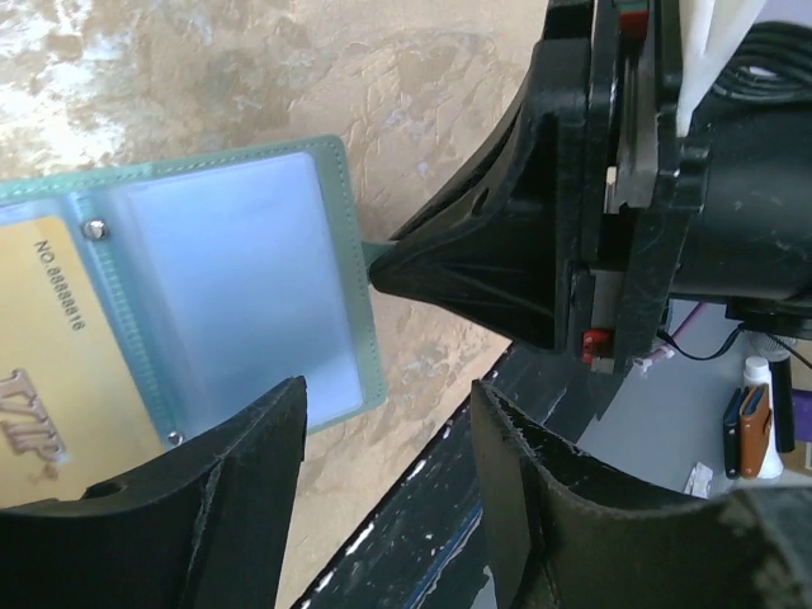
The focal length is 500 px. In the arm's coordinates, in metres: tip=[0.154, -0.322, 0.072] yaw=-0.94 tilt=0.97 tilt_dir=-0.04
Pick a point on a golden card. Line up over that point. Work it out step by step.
Golden card: pixel (78, 428)
Spot straight below the gripper: (315, 364)
Gap right in the picture ≈ -0.072 m
Gap up in the picture ≈ -0.008 m
Picture right, in the arm's axes = (cos(yaw), sin(yaw)) = (cos(-0.94), sin(-0.94)) = (0.590, -0.808)
Picture up, in the arm's axes = (-sin(yaw), cos(yaw)) = (0.808, 0.590)
Move = gap right × picture right + gap up × picture up = -0.072 × (0.590, -0.808) + (-0.008) × (0.808, 0.590) = (-0.049, 0.053) m
Target = tip + move = (0.154, -0.322) + (-0.049, 0.053) = (0.105, -0.269) m
Distance to move = √((-0.049)² + 0.053²) = 0.072 m
Lined up to begin with (within 0.02 m)? 0.072 ≥ 0.02, so no
